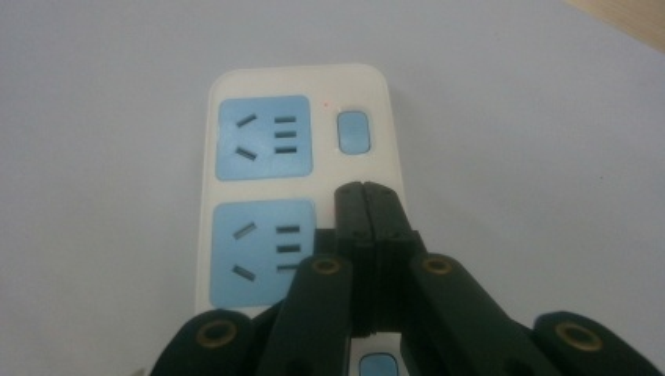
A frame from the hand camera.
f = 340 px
How wide should I open the fingers to get around the blue rocker switch? 1.2 centimetres
Range to the blue rocker switch? 12.7 centimetres
What is the distance between the camera and the strip? 12.3 centimetres
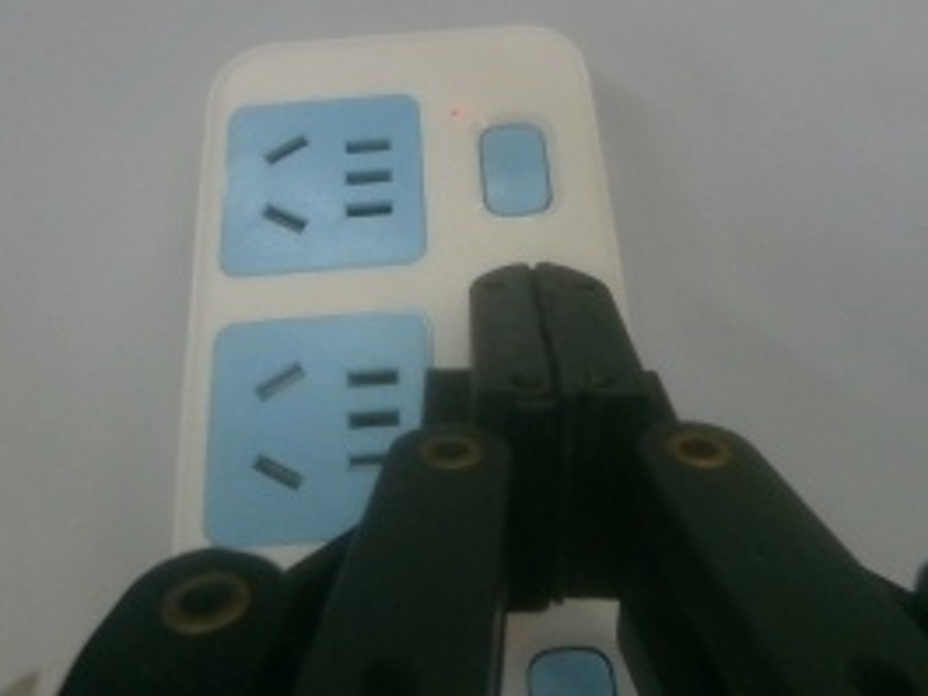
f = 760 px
How wide should I open the fingers to get around the small blue rocker button? 1.2 centimetres
Range to the small blue rocker button? 13.2 centimetres
